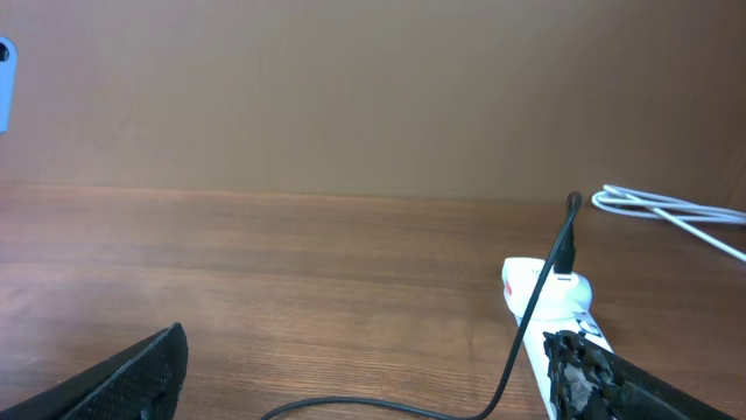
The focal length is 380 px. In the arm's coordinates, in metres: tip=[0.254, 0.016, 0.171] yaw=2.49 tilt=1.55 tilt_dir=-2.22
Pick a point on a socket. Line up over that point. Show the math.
Socket: pixel (548, 291)
Where the gripper would land: below the picture
Error right in the picture ≈ 0.159 m
Error up in the picture ≈ 0.199 m
Picture right, in the arm's axes = (cos(yaw), sin(yaw)) = (cos(2.49), sin(2.49)) = (-0.795, 0.606)
Picture up, in the arm's axes = (-sin(yaw), cos(yaw)) = (-0.606, -0.795)
Move = error right · picture right + error up · picture up = 0.159 · (-0.795, 0.606) + 0.199 · (-0.606, -0.795) = (-0.247, -0.062) m
Target = tip + move = (0.254, 0.016) + (-0.247, -0.062) = (0.007, -0.046) m
Length of the move = √((-0.247)² + (-0.062)²) = 0.255 m
Already lined up (within 0.02 m)? 0.255 ≥ 0.02, so no
